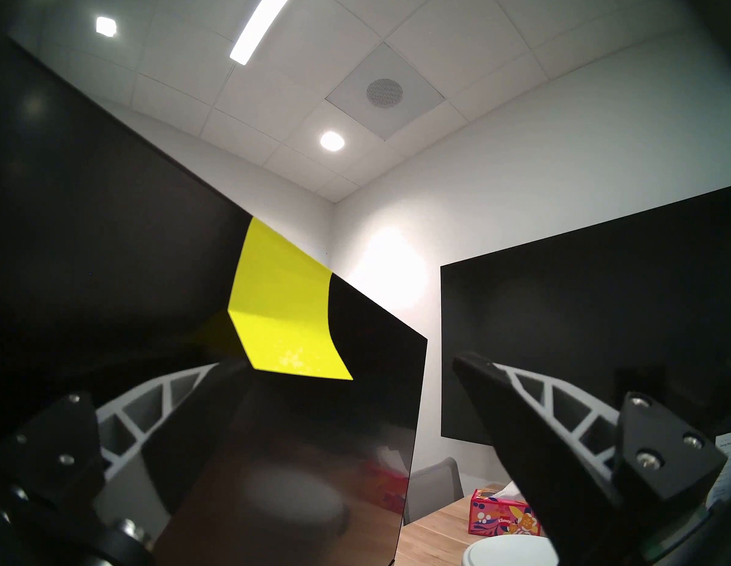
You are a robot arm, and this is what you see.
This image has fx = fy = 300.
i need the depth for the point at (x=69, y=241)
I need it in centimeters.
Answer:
6.6 cm.
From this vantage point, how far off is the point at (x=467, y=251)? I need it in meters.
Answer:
1.822 m.
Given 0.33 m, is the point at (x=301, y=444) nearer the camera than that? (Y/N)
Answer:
Y.
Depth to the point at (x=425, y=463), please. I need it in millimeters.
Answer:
1694 mm.
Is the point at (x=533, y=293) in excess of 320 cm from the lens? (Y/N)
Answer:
N.
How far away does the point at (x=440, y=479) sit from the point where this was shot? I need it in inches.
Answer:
46.5 in.
